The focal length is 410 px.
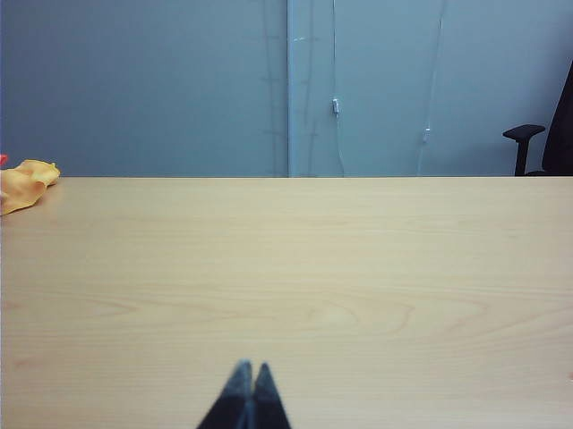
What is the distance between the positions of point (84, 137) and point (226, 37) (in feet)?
3.15

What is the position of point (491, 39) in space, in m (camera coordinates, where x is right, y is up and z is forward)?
(0.964, 0.863, 2.000)

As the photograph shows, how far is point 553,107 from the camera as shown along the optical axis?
209.5 centimetres

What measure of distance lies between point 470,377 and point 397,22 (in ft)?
6.64

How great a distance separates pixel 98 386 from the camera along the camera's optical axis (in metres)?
0.31

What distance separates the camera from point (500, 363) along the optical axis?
0.33 m

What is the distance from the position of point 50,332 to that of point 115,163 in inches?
84.52

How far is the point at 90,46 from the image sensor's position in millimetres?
2071

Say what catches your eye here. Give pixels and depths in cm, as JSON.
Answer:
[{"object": "crumpled yellow cloth", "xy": [25, 184], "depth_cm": 63.8}]

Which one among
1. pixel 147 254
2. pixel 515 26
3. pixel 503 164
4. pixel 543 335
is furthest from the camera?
pixel 503 164

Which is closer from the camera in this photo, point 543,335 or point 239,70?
point 543,335

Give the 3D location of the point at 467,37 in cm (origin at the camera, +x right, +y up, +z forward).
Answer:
(85.0, 87.6, 200.0)

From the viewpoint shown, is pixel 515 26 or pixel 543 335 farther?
pixel 515 26

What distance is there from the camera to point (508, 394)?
0.986 feet

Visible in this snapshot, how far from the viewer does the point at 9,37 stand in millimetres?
2053

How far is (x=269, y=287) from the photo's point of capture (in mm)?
429

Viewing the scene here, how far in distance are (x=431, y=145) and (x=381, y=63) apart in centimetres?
51.0

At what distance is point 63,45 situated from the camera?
2069 millimetres
